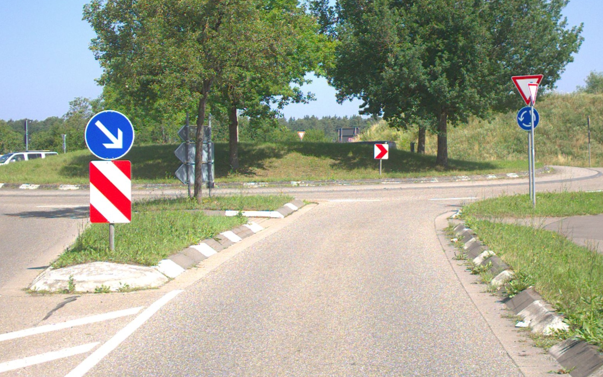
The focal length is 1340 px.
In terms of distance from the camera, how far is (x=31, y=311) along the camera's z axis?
1259cm

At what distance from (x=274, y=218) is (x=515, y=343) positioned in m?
18.3

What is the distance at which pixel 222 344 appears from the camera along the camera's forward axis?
33.8 feet

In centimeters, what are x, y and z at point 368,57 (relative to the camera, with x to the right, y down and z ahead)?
(242, -465, 4783)

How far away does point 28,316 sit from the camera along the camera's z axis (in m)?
12.1

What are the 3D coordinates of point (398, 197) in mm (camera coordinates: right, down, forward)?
(2763, 249, 37906)

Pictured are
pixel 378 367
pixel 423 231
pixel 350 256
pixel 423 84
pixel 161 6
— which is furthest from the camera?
pixel 423 84

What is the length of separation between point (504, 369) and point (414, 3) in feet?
136

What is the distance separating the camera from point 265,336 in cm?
1089

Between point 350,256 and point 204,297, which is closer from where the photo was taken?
point 204,297

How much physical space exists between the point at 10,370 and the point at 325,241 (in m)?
13.0

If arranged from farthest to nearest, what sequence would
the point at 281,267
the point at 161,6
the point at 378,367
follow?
the point at 161,6 → the point at 281,267 → the point at 378,367

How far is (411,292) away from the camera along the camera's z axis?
14.3m

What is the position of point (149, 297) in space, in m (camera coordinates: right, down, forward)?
(-1.53, 1.10, 13.56)

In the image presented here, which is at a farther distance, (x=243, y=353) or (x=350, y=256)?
(x=350, y=256)

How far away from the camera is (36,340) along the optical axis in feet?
35.0

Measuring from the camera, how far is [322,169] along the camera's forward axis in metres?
47.0

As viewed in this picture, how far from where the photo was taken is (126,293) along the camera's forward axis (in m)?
14.0

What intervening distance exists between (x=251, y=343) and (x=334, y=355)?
87 cm

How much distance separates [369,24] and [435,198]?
1420 centimetres

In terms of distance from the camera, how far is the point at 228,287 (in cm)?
1460

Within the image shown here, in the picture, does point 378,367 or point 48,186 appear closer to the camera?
point 378,367

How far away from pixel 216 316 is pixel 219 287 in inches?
98.2
